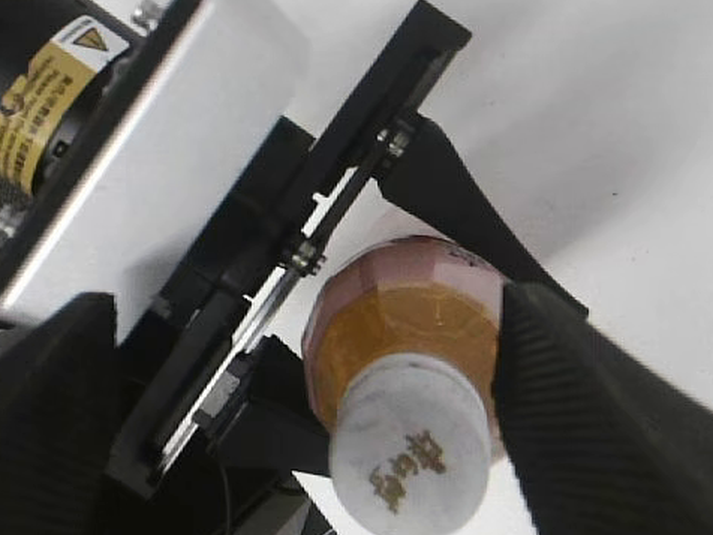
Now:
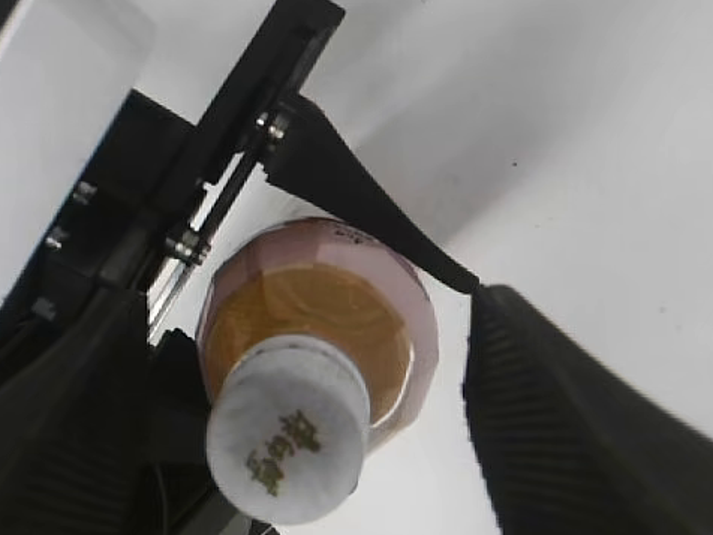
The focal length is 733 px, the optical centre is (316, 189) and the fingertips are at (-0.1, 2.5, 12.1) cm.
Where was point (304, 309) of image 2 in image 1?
[420, 328]
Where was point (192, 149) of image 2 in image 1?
[313, 161]
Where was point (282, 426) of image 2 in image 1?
[408, 444]
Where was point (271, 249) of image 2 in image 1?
[386, 266]
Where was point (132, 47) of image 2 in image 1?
[292, 64]
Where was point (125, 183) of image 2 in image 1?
[251, 191]
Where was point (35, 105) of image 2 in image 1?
[199, 115]
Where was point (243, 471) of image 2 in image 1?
[365, 486]
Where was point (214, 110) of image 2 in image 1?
[336, 124]
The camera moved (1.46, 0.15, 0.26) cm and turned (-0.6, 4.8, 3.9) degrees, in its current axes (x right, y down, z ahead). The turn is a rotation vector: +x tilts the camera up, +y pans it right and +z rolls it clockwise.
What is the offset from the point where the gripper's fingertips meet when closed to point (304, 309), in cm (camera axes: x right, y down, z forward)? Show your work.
In image 1: (420, 328)
Lens distortion: small
Without the rotation = (420, 328) rotated by (0.6, -4.8, -3.9) degrees = (367, 314)
Shift in x = 367 − 304 = 63 px
Pixels from centre = 367 − 316 = 51 px
Depth = (focal length × move right − pixels from centre × move ahead) / shift = (733 × 1.46 − 51 × 0.26) / 63 = (1070.18 − 13.26) / 63 = 1056.92 / 63 = 16.8 cm
Right of the camera = (x − centre x) × depth / focal length = (304 − 316) × 16.8 / 733 = -0.3 cm
Down from the camera = (y − centre y) × depth / focal length = (309 − 189) × 16.8 / 733 = 2.8 cm
From the fingertips = (right, down, depth) − fingertips = (-0.3, 2.8, 16.8) − (-0.1, 2.5, 12.1) = (-0.2, 0.3, 4.7) cm
Would the fingertips close on that exact spot? no
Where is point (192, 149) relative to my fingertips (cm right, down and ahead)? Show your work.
In image 1: (313, 161)
Lens distortion: small
Without the rotation = (313, 161) rotated by (0.6, -4.8, -3.9) degrees = (249, 156)
Shift in x = 249 − 192 = 57 px
Pixels from centre = 249 − 316 = -67 px
Depth = (focal length × move right − pixels from centre × move ahead) / shift = (733 × 1.46 − (-67) × 0.26) / 57 = (1070.18 − (-17.42)) / 57 = 1087.6 / 57 = 19.1 cm
Right of the camera = (x − centre x) × depth / focal length = (192 − 316) × 19.1 / 733 = -3.2 cm
Down from the camera = (y − centre y) × depth / focal length = (149 − 189) × 19.1 / 733 = -1.0 cm
From the fingertips = (right, down, depth) − fingertips = (-3.2, -1.0, 19.1) − (-0.1, 2.5, 12.1) = (-3.1, -3.5, 7.0) cm
Would the fingertips close on that exact spot? no
